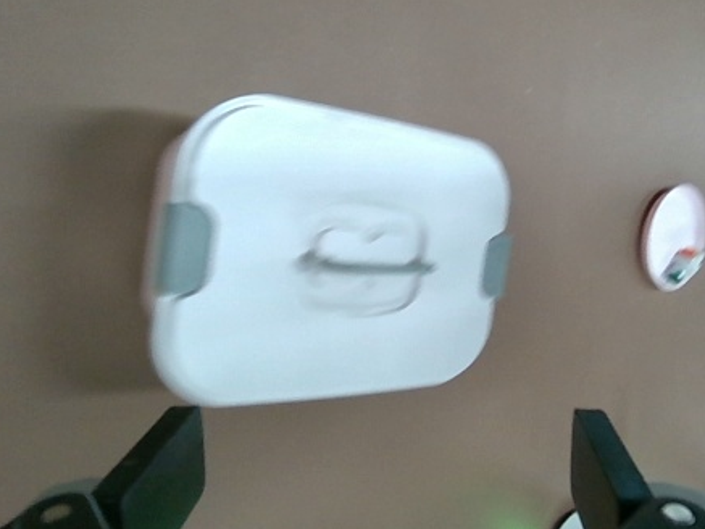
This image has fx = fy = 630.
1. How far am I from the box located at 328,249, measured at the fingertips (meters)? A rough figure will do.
about 0.35 meters
